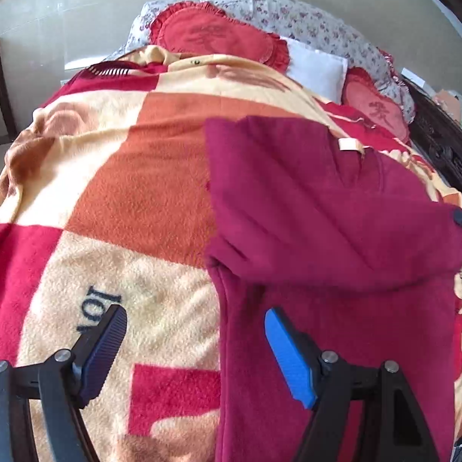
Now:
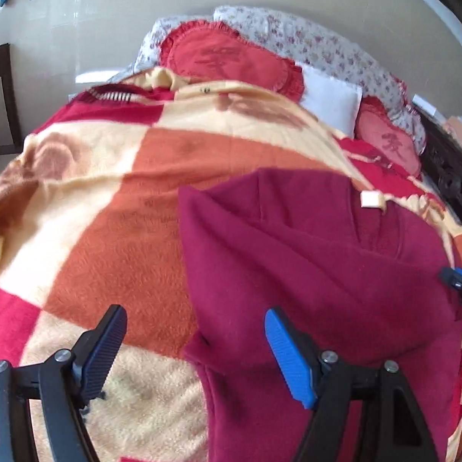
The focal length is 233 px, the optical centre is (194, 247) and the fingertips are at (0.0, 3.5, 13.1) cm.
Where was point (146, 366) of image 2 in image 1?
[157, 271]
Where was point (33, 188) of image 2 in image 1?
[50, 143]
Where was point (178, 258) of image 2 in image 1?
[180, 185]
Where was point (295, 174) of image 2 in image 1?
[278, 121]
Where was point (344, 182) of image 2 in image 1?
[323, 130]
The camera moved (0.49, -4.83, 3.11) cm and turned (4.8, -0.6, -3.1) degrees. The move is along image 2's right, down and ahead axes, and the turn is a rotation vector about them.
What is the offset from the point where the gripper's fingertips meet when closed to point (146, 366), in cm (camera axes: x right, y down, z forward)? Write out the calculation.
In image 1: (157, 271)
Lens distortion: too large to triangulate
Depth by eye ≈ 13.7 cm
Right of the camera ≈ -3.2 cm
Down from the camera ≈ 7.8 cm
Offset = (right, down, depth) - fingertips = (-3.2, 7.8, 13.7) - (0.0, 3.5, 13.1) = (-3.2, 4.3, 0.6) cm
Would the fingertips close on that exact spot? no
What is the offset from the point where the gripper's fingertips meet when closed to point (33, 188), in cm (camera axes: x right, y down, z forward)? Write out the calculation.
In image 1: (50, 143)
Lens distortion: noticeable, but triangulation still works here
With the camera's turn undone = (50, 143) rotated by (-4.8, 0.6, 3.1) degrees = (63, 159)
Shift in x = 63 - 33 = 30 px
Pixels from centre = 63 - 194 = -131 px
Depth = (focal length * move right - pixels from centre * move ahead) / shift = (233 * 0.49 - (-131) * 3.11) / 30 = (114.17 - (-407.41)) / 30 = 521.58 / 30 = 17.4 cm
Right of the camera ≈ -14.9 cm
Down from the camera ≈ -5.5 cm
Offset = (right, down, depth) - fingertips = (-14.9, -5.5, 17.4) - (0.0, 3.5, 13.1) = (-14.9, -9.0, 4.3) cm
Would the fingertips close on that exact spot? no
